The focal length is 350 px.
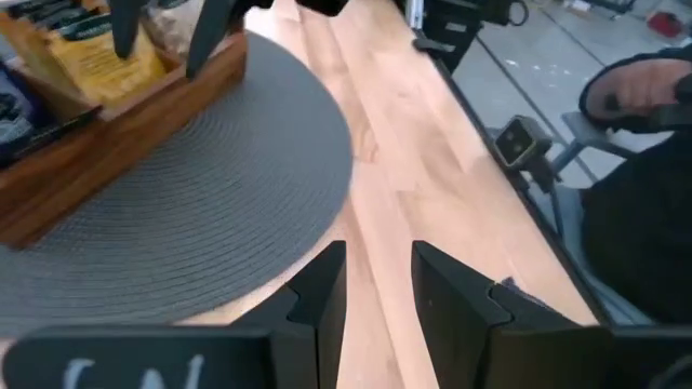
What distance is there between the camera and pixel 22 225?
197 mm

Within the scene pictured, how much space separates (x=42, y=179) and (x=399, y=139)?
296 millimetres

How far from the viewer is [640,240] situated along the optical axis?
0.497 m

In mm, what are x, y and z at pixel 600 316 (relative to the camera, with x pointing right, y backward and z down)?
(221, -304, 104)

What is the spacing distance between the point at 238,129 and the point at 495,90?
7.951 ft

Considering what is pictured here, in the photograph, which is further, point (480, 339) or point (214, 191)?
point (214, 191)

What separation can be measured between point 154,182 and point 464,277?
0.246 m

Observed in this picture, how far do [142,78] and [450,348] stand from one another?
0.925ft

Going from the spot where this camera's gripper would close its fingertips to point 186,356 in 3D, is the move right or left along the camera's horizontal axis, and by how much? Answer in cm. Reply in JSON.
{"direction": "left", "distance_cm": 2.6}

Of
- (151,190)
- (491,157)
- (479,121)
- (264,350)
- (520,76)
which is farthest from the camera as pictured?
(520,76)

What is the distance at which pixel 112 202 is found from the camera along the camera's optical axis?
0.235 meters

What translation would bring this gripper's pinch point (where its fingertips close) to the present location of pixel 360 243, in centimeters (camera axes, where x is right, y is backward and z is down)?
(-0.1, -16.8, 1.7)

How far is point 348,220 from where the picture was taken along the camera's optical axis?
288 millimetres

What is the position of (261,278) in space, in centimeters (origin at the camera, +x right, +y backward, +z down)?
(-5.8, -23.3, 5.4)

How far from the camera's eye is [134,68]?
10.02 inches

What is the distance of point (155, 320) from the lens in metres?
0.198

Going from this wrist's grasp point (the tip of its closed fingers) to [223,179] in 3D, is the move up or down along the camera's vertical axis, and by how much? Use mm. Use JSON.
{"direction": "up", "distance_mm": 33}

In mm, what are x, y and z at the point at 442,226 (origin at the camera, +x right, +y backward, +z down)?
(85, -316, 26)

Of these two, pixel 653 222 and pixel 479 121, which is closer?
pixel 479 121

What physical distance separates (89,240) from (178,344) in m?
0.233

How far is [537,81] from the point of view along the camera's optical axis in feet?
8.856

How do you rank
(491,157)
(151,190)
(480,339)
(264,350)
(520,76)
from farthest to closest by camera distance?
(520,76)
(491,157)
(151,190)
(480,339)
(264,350)

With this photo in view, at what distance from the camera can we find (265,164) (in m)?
0.298

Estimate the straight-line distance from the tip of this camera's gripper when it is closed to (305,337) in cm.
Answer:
5.8

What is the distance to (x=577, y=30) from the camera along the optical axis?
12.929 feet

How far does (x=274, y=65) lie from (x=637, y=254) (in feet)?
1.846

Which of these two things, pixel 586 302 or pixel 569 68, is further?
pixel 569 68
